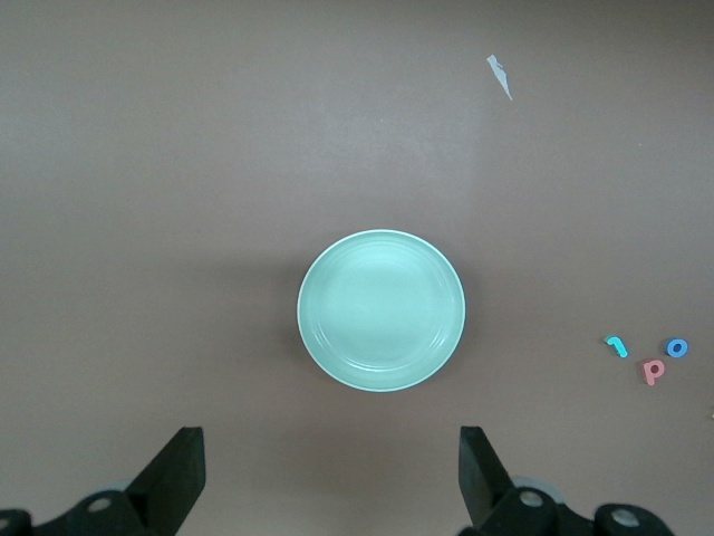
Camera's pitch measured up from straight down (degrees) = 10
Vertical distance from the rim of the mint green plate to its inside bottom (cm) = 2
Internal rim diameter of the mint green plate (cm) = 19
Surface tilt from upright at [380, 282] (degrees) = 89
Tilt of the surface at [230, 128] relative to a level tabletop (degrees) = 0
